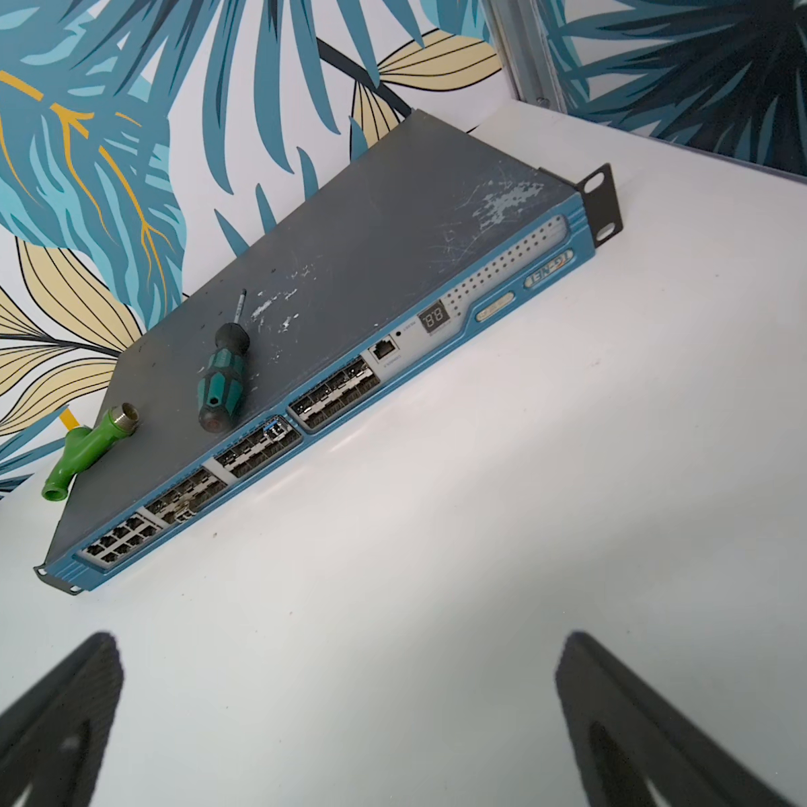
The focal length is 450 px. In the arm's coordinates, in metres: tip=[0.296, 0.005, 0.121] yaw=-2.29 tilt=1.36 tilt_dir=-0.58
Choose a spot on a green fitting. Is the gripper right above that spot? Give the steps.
Green fitting: at (89, 444)
Spot straight below the gripper: (518, 772)
Gap right in the image ≈ -0.290 m
Gap up in the image ≈ 0.236 m
Image right, in the arm's axes = (cos(yaw), sin(yaw)) = (cos(-2.29), sin(-2.29)) = (-0.659, -0.752)
Image up, in the arm's axes = (-sin(yaw), cos(yaw)) = (0.752, -0.659)
Move = gap right × image right + gap up × image up = -0.290 × (-0.659, -0.752) + 0.236 × (0.752, -0.659) = (0.369, 0.063) m
Target = tip + move = (0.296, 0.005) + (0.369, 0.063) = (0.665, 0.068) m
Length of the move = √(0.369² + 0.063²) = 0.374 m
Lined up (within 0.02 m)? 0.374 ≥ 0.02, so no
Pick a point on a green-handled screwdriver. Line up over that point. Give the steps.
Green-handled screwdriver: at (223, 374)
Spot straight below the gripper: (518, 772)
Gap right in the image ≈ -0.118 m
Gap up in the image ≈ 0.204 m
Image right, in the arm's axes = (cos(yaw), sin(yaw)) = (cos(-2.29), sin(-2.29)) = (-0.659, -0.752)
Image up, in the arm's axes = (-sin(yaw), cos(yaw)) = (0.752, -0.659)
Move = gap right × image right + gap up × image up = -0.118 × (-0.659, -0.752) + 0.204 × (0.752, -0.659) = (0.231, -0.046) m
Target = tip + move = (0.296, 0.005) + (0.231, -0.046) = (0.527, -0.041) m
Length of the move = √(0.231² + (-0.046)²) = 0.236 m
Lined up to begin with (within 0.02 m)? 0.236 ≥ 0.02, so no
